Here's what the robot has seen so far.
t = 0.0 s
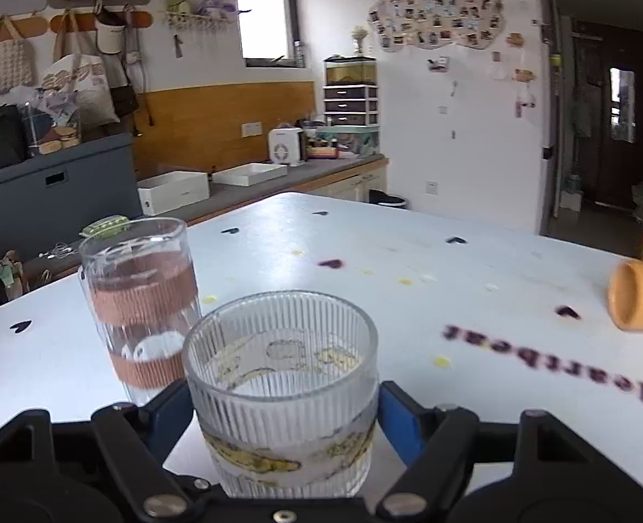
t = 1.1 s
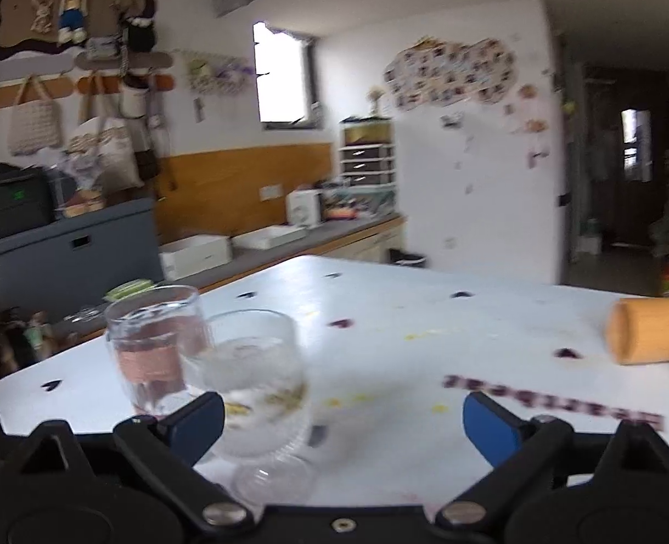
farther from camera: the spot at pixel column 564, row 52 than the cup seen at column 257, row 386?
yes
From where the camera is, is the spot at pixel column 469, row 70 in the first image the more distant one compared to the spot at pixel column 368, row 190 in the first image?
no
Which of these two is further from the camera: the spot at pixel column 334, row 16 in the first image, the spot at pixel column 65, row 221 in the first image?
spot at pixel column 334, row 16 in the first image
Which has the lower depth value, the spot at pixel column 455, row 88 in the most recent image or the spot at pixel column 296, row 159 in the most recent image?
spot at pixel column 455, row 88 in the most recent image
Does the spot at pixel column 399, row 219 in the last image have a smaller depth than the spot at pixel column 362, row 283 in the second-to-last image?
no
